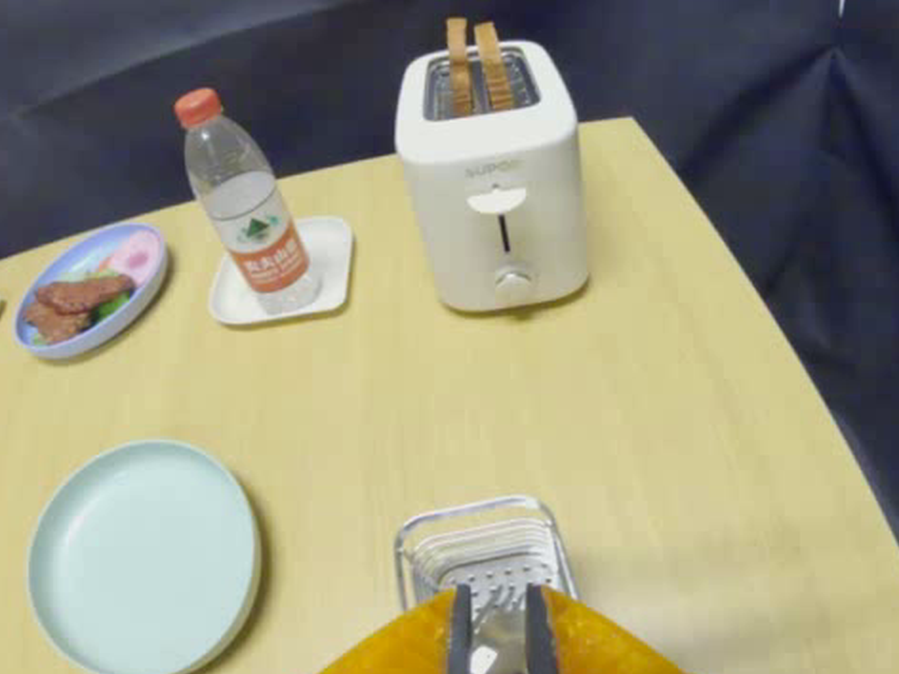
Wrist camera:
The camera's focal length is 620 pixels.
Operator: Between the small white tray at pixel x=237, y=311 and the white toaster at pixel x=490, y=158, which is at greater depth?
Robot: the small white tray
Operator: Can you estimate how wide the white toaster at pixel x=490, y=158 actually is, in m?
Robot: around 0.112 metres
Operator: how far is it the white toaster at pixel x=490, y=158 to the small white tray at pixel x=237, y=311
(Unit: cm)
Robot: around 29.6 centimetres
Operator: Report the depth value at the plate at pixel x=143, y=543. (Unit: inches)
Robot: around 13.8 inches
